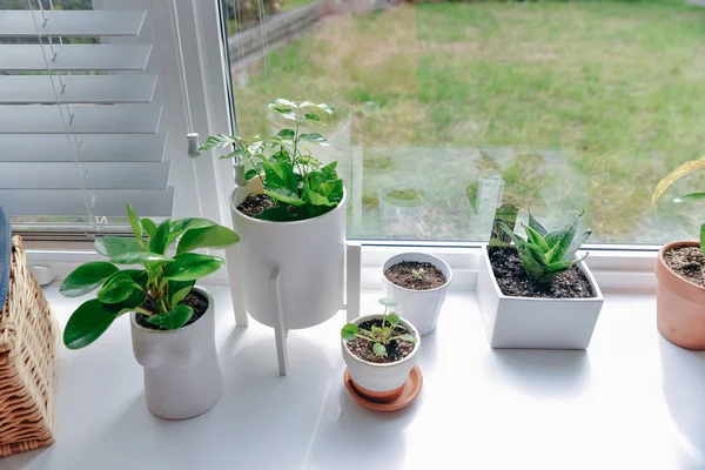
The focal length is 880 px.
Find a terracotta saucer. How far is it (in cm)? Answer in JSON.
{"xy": [395, 403], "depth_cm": 101.2}
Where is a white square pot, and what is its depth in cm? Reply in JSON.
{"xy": [535, 315], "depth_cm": 107.7}
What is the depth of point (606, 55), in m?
1.109
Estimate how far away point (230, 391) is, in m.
1.051
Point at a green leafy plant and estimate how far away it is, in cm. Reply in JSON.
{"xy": [146, 281], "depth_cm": 93.3}
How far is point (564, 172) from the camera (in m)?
1.199
